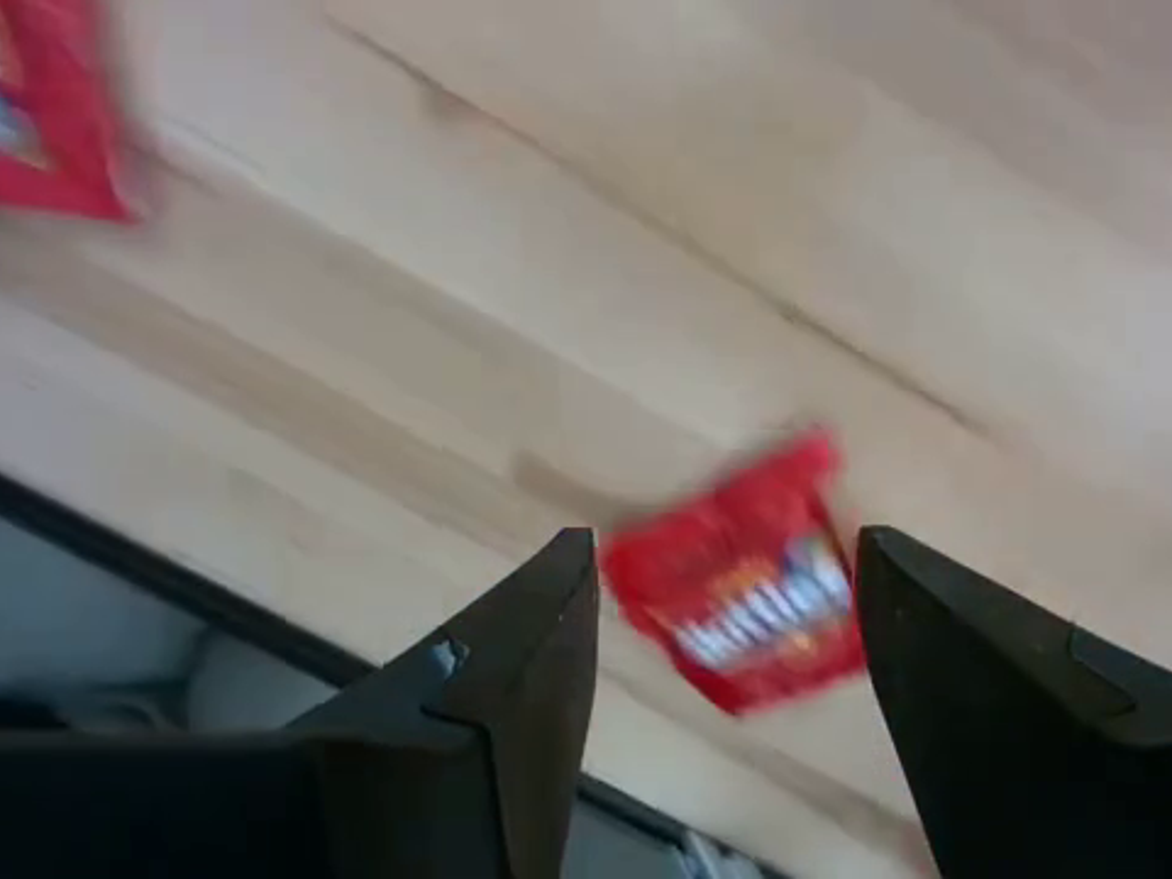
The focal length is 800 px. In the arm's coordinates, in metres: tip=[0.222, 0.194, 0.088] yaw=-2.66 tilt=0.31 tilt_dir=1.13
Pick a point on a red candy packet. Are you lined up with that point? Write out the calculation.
Red candy packet: pixel (6, 120)
Where the gripper would land: (817, 317)
Error right in the image ~ -0.206 m
Error up in the image ~ 0.037 m
Image right, in the arm's axes = (cos(yaw), sin(yaw)) = (cos(-2.66), sin(-2.66)) = (-0.886, -0.463)
Image up, in the arm's axes = (-sin(yaw), cos(yaw)) = (0.463, -0.886)
Move = error right * image right + error up * image up = -0.206 * (-0.886, -0.463) + 0.037 * (0.463, -0.886) = (0.200, 0.063) m
New position = tip + move = (0.222, 0.194) + (0.200, 0.063) = (0.422, 0.257) m
Distance to move = sqrt(0.200**2 + 0.063**2) = 0.210 m
Lined up (within 0.02 m)? 0.210 >= 0.02, so no
